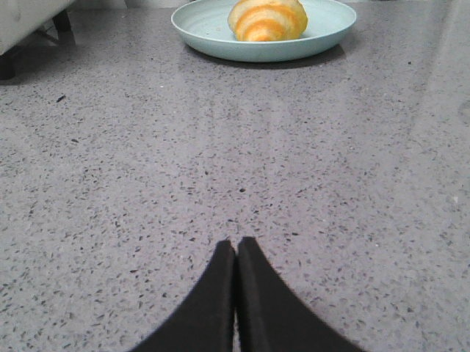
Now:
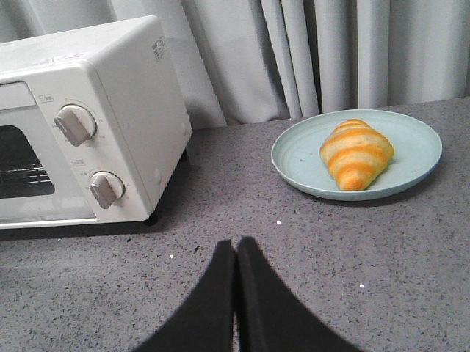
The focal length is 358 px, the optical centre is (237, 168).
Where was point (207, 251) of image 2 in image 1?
[75, 99]
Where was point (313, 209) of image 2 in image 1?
[215, 70]
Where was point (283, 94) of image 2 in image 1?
out of view
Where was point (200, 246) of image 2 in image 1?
[66, 97]
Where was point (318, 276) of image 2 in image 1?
[210, 120]
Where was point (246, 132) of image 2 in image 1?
[148, 13]
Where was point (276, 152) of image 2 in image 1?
[179, 19]
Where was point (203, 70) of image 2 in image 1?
out of view
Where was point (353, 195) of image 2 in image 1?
[260, 49]
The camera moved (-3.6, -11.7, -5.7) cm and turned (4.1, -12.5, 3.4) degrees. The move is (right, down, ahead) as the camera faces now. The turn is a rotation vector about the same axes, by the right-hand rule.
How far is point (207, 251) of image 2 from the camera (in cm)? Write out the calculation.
Match in image 1: (75, 99)
Lens distortion: small
With the camera's turn undone = (75, 99) rotated by (-4.1, 12.5, -3.4) degrees = (160, 136)
Disparity in y = 136 − 251 = -115 px
Pixels from centre = 136 − 168 = -32 px
Depth = (focal length × move down − pixels from centre × move ahead) / disparity = (358 × (-11.7) − (-32) × (-5.7)) / (-115) = (-4188.6 − 182.4) / (-115) = -4371 / (-115) = 38.0 cm
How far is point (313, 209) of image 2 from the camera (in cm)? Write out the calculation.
Match in image 1: (215, 70)
Lens distortion: small
With the camera's turn undone = (215, 70) rotated by (-4.1, 12.5, -3.4) degrees = (288, 96)
Disparity in y = 96 − 209 = -113 px
Pixels from centre = 96 − 168 = -72 px
Depth = (focal length × move down − pixels from centre × move ahead) / disparity = (358 × (-11.7) − (-72) × (-5.7)) / (-113) = (-4188.6 − 410.4) / (-113) = -4599 / (-113) = 40.7 cm
